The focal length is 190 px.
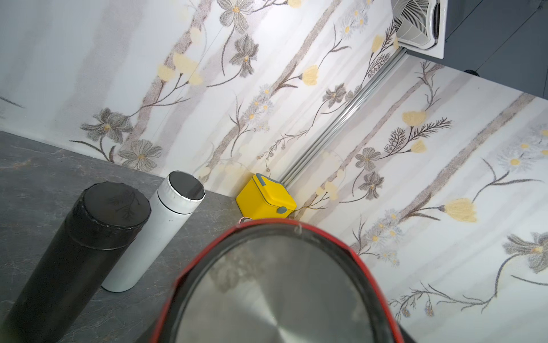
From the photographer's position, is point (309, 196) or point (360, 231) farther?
point (309, 196)

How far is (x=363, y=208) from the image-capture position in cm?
75.9

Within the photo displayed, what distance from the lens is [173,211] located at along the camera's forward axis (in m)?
0.286

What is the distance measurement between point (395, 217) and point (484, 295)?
271mm

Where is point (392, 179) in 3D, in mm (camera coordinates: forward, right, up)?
(728, 433, -37)

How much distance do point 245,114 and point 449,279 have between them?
803 mm

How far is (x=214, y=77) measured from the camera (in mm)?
562

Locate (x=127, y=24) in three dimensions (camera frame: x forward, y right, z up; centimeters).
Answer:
(41.3, -32.8, 29.3)

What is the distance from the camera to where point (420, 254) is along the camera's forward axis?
0.620m

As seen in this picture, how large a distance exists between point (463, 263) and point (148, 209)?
2.614 ft

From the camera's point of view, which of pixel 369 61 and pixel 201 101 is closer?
pixel 201 101

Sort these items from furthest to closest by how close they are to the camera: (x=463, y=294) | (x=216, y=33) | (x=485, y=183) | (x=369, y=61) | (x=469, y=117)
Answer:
(x=369, y=61) → (x=469, y=117) → (x=485, y=183) → (x=463, y=294) → (x=216, y=33)

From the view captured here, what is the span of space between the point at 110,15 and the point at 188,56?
0.155 m

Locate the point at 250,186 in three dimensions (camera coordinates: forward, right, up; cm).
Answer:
(81.7, -12.1, -6.8)

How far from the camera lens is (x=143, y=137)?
557mm

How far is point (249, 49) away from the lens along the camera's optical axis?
1.853ft

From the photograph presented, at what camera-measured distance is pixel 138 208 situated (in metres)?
0.215

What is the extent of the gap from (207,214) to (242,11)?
571 millimetres

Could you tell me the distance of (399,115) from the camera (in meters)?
0.780

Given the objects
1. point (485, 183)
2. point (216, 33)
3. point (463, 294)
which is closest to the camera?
point (216, 33)

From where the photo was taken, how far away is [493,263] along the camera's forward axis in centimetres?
52.4

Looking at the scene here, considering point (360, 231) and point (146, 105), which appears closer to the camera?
point (146, 105)

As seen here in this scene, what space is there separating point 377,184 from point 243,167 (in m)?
0.550
